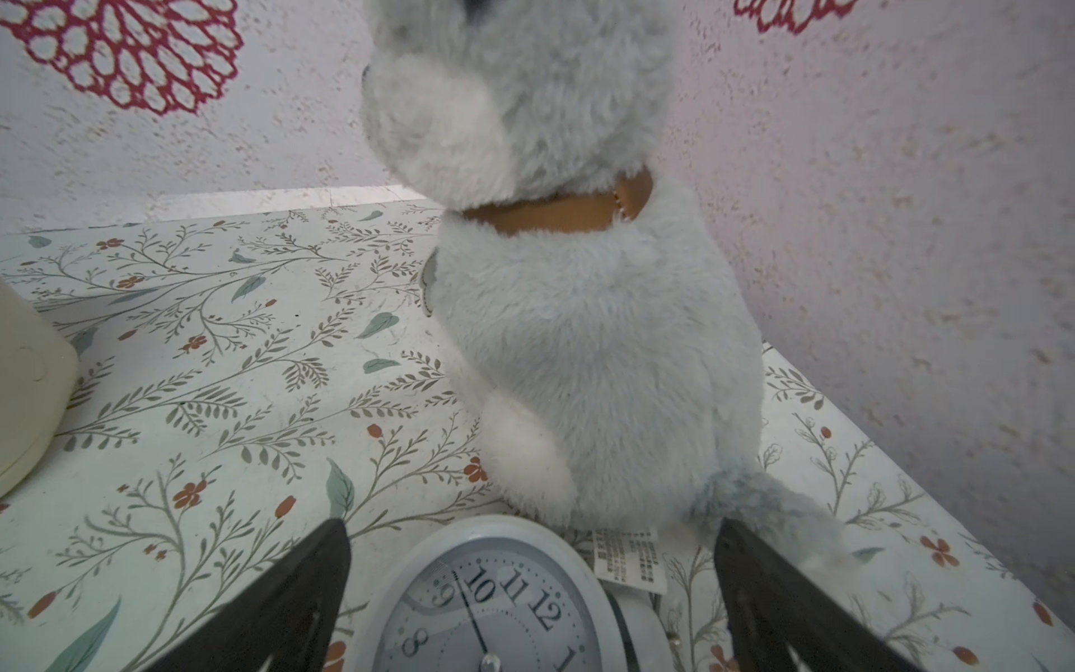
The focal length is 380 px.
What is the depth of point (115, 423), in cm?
20.7
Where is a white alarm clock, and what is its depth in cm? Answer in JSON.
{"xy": [494, 600], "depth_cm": 12.7}
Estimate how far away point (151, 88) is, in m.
0.34
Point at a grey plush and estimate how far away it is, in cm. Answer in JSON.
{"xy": [581, 349], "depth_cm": 12.8}
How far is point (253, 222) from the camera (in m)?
0.37
